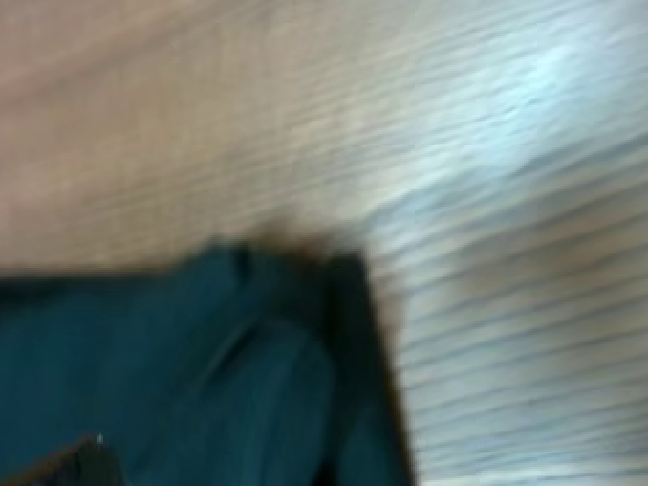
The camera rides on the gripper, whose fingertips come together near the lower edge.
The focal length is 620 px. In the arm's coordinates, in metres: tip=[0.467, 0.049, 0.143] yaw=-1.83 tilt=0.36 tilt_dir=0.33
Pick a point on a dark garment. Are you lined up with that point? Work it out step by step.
Dark garment: pixel (251, 351)
Going straight down, the gripper lands at: (489, 281)
Offset right in the picture ≈ -0.082 m
Offset up in the picture ≈ -0.022 m
Picture right, in the arm's axes = (cos(yaw), sin(yaw)) = (cos(-1.83), sin(-1.83)) = (-0.256, -0.967)
Picture up, in the arm's axes = (-sin(yaw), cos(yaw)) = (0.967, -0.256)
Move = offset right × picture right + offset up × picture up = -0.082 × (-0.256, -0.967) + (-0.022) × (0.967, -0.256) = (0.000, 0.085) m
Target = tip + move = (0.467, 0.049) + (0.000, 0.085) = (0.467, 0.134) m
Distance to move = √(0.000² + 0.085²) = 0.085 m
Lined up (within 0.02 m)? 0.085 ≥ 0.02, so no
